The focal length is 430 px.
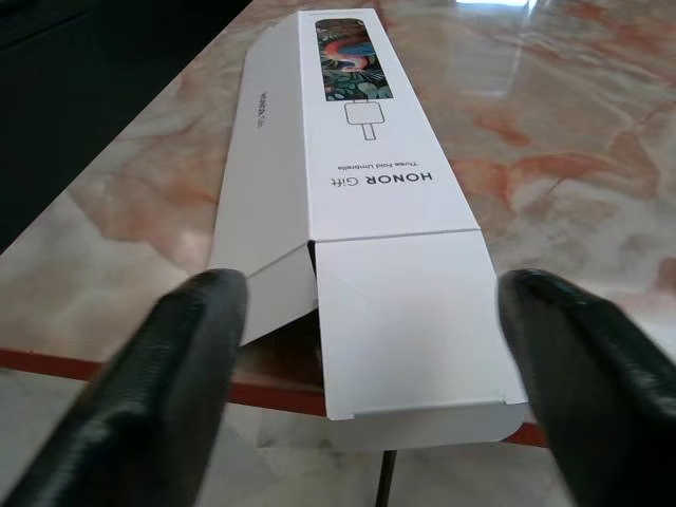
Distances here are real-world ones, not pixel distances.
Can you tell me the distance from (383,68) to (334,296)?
0.572 ft

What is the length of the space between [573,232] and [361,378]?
0.147 metres

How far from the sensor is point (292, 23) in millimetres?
312

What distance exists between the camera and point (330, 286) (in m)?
0.139

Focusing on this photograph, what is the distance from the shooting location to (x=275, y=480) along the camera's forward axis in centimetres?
81.2

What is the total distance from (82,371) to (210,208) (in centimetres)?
9.5

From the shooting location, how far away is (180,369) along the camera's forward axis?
0.214 feet

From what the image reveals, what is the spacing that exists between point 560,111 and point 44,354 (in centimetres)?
32.3

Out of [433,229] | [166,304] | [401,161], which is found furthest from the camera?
[401,161]

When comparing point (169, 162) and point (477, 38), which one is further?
point (477, 38)

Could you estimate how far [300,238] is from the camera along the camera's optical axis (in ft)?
0.513

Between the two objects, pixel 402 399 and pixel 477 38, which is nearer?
pixel 402 399

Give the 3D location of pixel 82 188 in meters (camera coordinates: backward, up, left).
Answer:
(-0.235, 0.036, 0.142)

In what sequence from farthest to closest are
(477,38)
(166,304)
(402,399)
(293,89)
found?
(477,38) → (293,89) → (402,399) → (166,304)

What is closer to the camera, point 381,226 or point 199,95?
point 381,226

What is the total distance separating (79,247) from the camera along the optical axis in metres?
0.203

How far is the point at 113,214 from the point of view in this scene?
8.64 inches

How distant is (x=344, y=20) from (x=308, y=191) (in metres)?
0.202

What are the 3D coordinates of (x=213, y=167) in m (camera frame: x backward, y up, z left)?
(-0.246, 0.050, 0.073)

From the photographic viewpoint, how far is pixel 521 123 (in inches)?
11.08

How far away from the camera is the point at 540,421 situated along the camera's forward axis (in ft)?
0.273

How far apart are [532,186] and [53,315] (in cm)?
23.8

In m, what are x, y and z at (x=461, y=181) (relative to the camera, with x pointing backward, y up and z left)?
(-0.236, 0.040, -0.066)
